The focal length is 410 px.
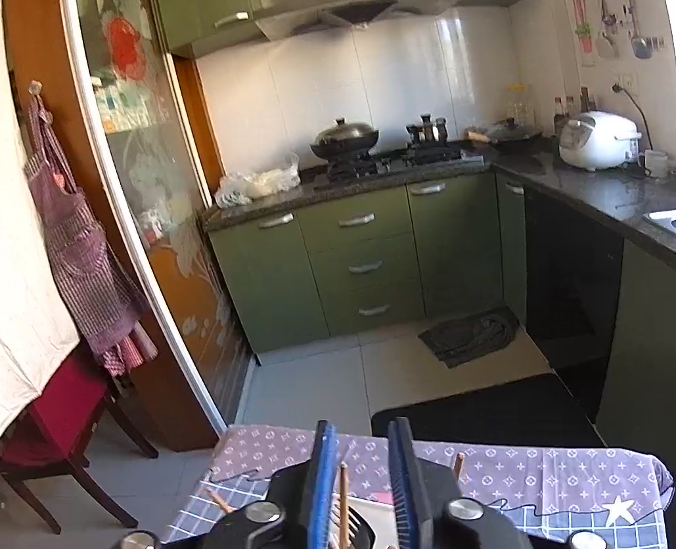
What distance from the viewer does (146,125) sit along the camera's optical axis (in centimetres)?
134.9

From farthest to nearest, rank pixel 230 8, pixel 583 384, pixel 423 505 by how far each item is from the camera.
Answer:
pixel 230 8 → pixel 583 384 → pixel 423 505

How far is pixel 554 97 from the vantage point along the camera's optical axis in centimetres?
162.3

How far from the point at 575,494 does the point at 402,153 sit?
71.79 inches

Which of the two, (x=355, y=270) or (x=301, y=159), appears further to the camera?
(x=301, y=159)

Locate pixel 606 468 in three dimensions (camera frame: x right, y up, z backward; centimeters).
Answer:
(31.0, -21.1, -35.0)

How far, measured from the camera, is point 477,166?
5.247 feet

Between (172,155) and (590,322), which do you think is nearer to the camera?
(590,322)

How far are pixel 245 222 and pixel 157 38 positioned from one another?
1.00 m

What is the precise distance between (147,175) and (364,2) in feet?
3.79

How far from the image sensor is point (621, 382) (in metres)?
0.89

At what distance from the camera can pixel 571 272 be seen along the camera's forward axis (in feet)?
3.68

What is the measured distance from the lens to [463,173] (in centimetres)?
161.8

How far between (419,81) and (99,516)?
255.9cm

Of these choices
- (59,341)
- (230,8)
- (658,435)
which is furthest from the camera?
(230,8)

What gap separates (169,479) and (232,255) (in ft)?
3.27

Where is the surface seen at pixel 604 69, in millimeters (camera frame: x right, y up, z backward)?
(1092, 929, -1283)

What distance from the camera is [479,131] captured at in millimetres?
1736

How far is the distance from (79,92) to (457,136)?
1.80m

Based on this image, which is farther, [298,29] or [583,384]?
[298,29]

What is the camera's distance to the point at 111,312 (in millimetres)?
1161

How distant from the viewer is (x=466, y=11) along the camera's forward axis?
179.3 cm

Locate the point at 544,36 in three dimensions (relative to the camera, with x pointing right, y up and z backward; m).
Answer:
(0.982, 1.230, -1.565)
